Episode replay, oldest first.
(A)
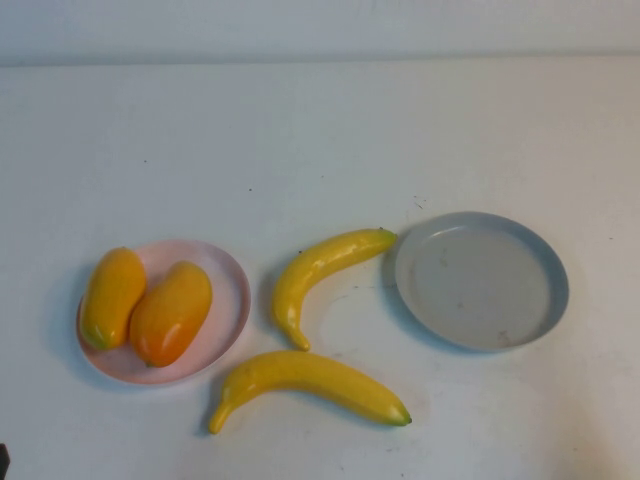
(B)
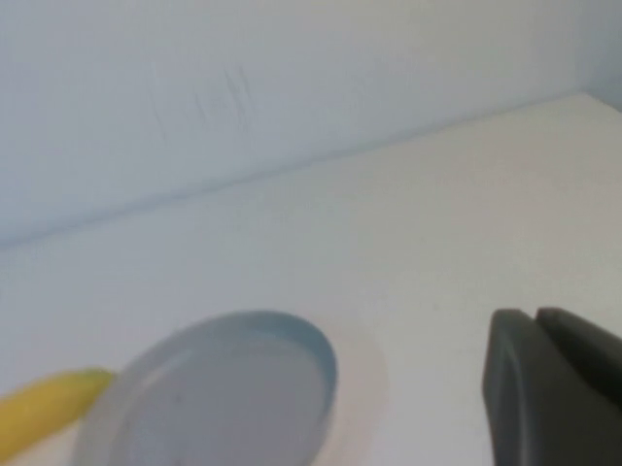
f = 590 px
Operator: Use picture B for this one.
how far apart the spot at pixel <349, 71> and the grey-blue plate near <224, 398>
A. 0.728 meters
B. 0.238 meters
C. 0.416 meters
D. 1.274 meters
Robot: C
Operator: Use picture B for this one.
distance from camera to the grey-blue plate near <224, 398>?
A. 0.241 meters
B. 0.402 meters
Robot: B
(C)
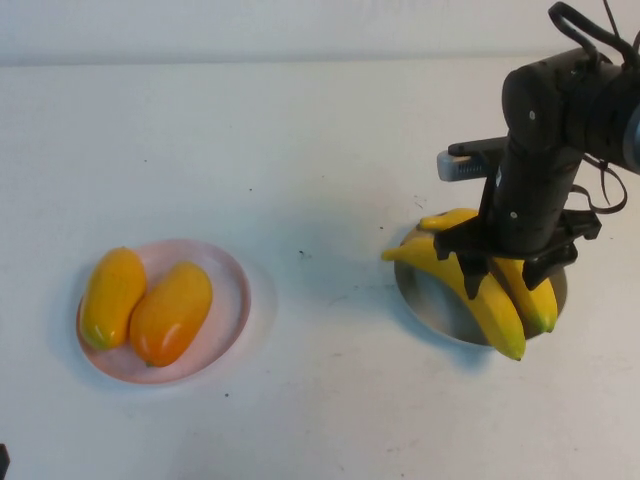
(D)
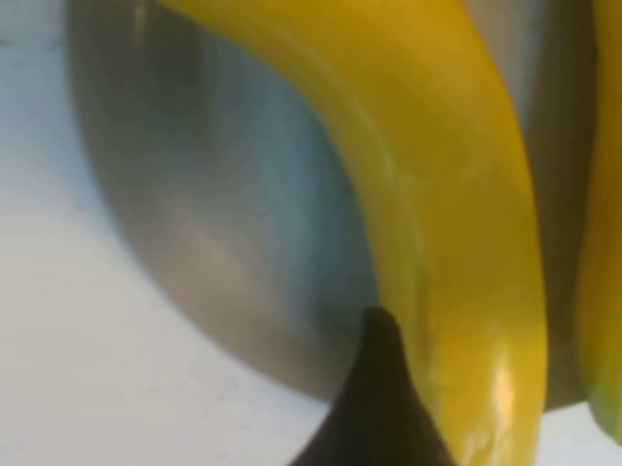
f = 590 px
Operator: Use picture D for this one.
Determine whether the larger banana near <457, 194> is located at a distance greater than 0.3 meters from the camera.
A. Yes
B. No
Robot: B
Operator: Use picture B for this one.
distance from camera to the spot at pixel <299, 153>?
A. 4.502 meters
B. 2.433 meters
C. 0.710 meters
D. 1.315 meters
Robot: C
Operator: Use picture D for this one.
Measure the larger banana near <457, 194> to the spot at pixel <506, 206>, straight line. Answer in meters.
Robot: 0.012 meters
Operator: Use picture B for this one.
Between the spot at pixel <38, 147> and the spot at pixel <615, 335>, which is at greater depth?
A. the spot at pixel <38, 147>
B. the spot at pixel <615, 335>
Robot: A
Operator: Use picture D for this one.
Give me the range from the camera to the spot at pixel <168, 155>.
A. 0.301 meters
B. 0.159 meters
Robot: B
